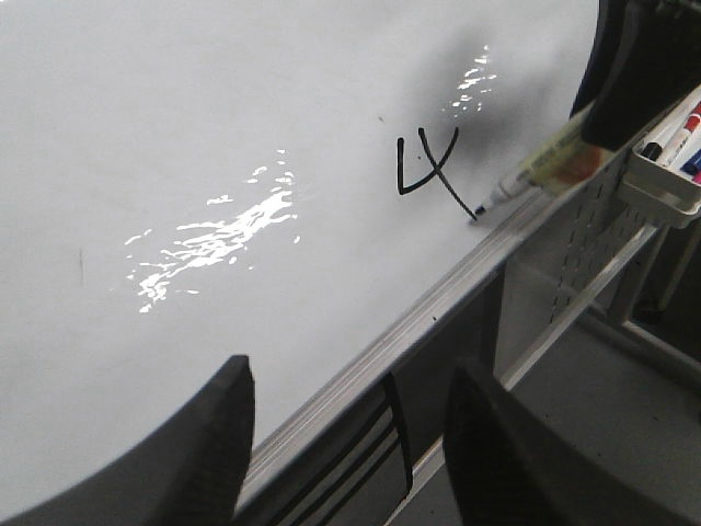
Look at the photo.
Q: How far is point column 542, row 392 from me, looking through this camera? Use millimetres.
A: ~1141 mm
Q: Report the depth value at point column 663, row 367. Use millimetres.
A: ~1139 mm
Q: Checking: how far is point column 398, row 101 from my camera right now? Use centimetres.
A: ~32.2 cm
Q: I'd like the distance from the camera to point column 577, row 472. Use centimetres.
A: ~7.3 cm
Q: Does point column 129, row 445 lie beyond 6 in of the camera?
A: Yep
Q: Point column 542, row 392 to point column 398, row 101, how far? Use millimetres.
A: ~985 mm
